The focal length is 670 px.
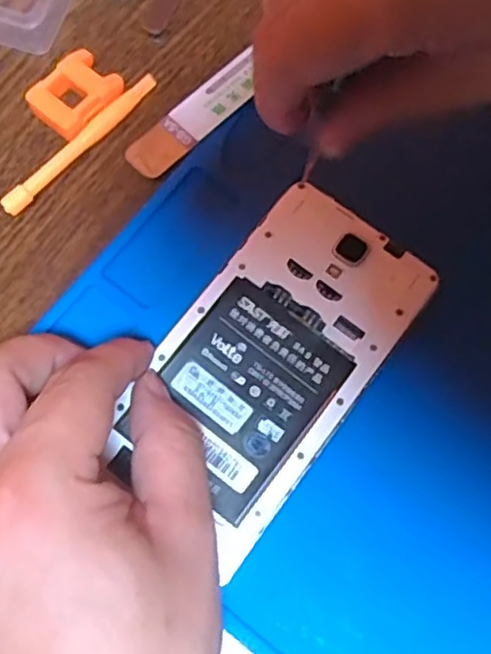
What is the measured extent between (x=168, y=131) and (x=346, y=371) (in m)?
0.124

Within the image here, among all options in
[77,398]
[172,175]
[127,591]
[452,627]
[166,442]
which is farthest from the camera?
[172,175]

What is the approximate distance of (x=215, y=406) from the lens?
245mm

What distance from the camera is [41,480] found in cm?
17.3

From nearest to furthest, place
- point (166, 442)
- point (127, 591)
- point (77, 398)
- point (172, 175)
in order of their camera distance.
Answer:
point (127, 591) → point (77, 398) → point (166, 442) → point (172, 175)

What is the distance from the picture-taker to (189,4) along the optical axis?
29.7 cm

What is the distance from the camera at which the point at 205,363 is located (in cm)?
24.8

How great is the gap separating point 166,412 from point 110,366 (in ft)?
0.084

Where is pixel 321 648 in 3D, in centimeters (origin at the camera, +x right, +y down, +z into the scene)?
(2.6, 10.9, 23.0)

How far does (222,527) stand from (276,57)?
0.152 metres

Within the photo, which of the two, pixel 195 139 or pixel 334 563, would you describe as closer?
pixel 334 563

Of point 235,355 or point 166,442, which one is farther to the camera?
point 235,355

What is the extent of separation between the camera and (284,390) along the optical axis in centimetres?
24.7

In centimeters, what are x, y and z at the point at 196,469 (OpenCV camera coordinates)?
(-1.5, 4.5, 21.2)

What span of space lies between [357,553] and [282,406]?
2.30 inches

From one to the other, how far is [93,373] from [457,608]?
5.93 inches

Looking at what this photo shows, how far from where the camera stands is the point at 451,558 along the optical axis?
0.797ft

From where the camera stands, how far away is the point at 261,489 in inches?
9.37

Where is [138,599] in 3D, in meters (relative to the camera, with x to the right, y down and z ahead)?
(-0.027, 0.070, 0.173)

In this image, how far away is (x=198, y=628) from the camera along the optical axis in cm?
18.6

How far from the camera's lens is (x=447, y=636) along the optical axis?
0.772 feet

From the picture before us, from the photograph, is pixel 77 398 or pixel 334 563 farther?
pixel 334 563
